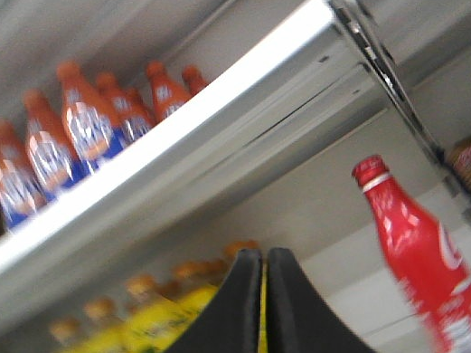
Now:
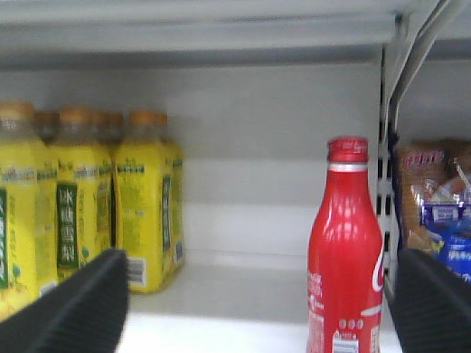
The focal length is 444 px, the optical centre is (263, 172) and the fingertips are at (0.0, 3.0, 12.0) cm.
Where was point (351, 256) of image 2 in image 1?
[415, 247]
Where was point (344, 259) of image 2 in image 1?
[412, 252]
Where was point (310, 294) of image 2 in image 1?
[410, 301]
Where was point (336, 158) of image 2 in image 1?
[363, 180]
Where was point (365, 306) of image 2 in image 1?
[452, 285]
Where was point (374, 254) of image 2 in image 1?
[432, 234]
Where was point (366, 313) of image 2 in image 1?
[457, 291]
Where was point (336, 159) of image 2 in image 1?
[364, 181]
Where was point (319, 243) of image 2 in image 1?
[391, 254]
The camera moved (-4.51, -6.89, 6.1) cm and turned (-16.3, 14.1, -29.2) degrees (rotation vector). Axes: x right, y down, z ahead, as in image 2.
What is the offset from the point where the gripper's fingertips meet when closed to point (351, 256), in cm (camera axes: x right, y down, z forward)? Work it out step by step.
Same point in image 1: (415, 247)
Lens distortion: small
With the camera's turn undone = (415, 247) rotated by (16.3, -14.1, 29.2) degrees = (281, 158)
Shift in y = 158 - 256 = -98 px
Pixels from centre = 158 - 172 = -14 px
Depth = (focal length * move down - pixels from centre * move ahead) / shift = (444 * (-6.89) - (-14) * 6.1) / (-98) = (-3059.16 - (-85.4)) / (-98) = -2973.76 / (-98) = 30.3 cm
Right of the camera = (x - centre x) * depth / focal length = (351 - 263) * 30.3 / 444 = 6.0 cm
Down from the camera = (y - centre y) * depth / focal length = (256 - 172) * 30.3 / 444 = 5.7 cm
From the fingertips = (right, down, depth) - fingertips = (6.0, 5.7, 30.3) - (0.0, 3.0, 12.0) = (6.0, 2.7, 18.3) cm
If I closed now, would that point be between the fingertips? no
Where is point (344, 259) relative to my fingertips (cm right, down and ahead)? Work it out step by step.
Same point in image 1: (412, 252)
Lens distortion: small
With the camera's turn undone = (412, 252) rotated by (16.3, -14.1, 29.2) degrees = (276, 161)
Shift in y = 161 - 259 = -98 px
Pixels from centre = 161 - 172 = -11 px
Depth = (focal length * move down - pixels from centre * move ahead) / shift = (444 * (-6.89) - (-11) * 6.1) / (-98) = (-3059.16 - (-67.1)) / (-98) = -2992.06 / (-98) = 30.5 cm
Right of the camera = (x - centre x) * depth / focal length = (344 - 263) * 30.5 / 444 = 5.6 cm
Down from the camera = (y - centre y) * depth / focal length = (259 - 172) * 30.5 / 444 = 6.0 cm
From the fingertips = (right, down, depth) - fingertips = (5.6, 6.0, 30.5) - (0.0, 3.0, 12.0) = (5.6, 3.0, 18.5) cm
If I closed now, would that point be between the fingertips? no
